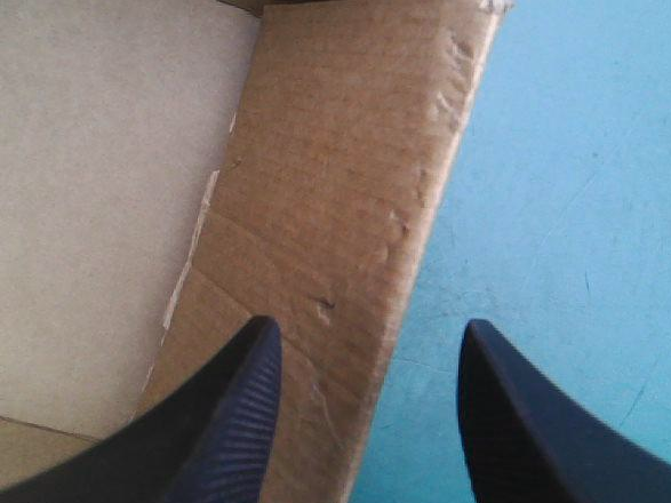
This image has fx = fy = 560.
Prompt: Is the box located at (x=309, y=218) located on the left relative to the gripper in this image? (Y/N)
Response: Y.

